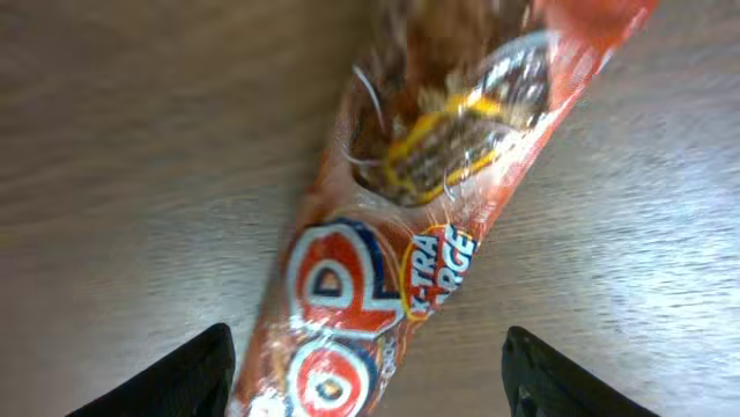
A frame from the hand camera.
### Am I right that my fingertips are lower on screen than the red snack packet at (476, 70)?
Yes.

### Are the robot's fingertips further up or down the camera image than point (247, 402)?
The robot's fingertips are further up in the camera image.

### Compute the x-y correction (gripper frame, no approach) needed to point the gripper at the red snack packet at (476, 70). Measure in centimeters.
It's 2.4 centimeters right and 6.4 centimeters up.

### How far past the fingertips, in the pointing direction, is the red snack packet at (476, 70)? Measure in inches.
0.6 inches more.

